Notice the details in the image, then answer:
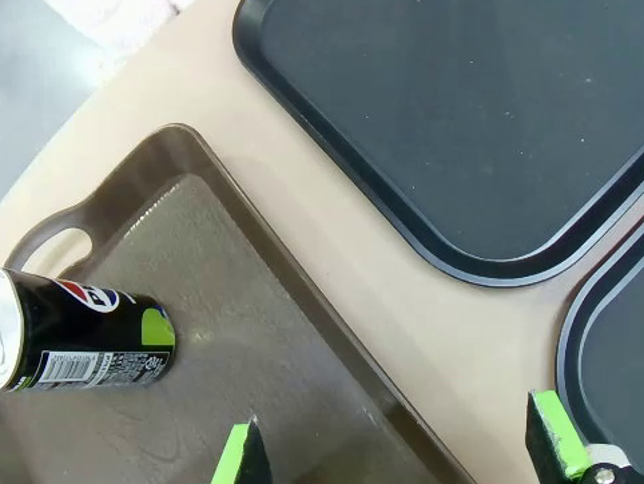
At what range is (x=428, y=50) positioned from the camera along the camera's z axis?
0.256 meters

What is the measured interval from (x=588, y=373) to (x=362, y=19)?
0.230 m

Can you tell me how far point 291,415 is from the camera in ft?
0.779

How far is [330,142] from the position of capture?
0.251 metres

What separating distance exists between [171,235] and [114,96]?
0.332 ft

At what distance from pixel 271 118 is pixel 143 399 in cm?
17.4

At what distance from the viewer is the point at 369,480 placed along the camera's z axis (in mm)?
224

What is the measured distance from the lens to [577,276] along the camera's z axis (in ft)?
0.731

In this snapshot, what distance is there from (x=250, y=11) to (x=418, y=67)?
0.109 metres

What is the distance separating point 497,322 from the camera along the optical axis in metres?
0.225

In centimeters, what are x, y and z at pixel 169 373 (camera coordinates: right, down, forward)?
(-8.7, 7.3, 25.6)

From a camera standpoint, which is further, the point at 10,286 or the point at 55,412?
the point at 55,412

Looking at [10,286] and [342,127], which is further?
[342,127]

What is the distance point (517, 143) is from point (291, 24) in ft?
0.479

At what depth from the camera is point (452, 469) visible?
214mm

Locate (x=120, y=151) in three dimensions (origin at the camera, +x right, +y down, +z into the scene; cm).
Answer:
(-12.3, -5.6, 27.7)

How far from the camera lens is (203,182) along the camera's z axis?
27.1cm

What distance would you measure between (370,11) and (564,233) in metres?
0.167

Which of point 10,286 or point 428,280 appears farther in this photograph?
point 428,280

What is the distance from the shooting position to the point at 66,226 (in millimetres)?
278

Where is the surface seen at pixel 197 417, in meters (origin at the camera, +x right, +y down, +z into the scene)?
(-0.068, 0.094, 0.245)
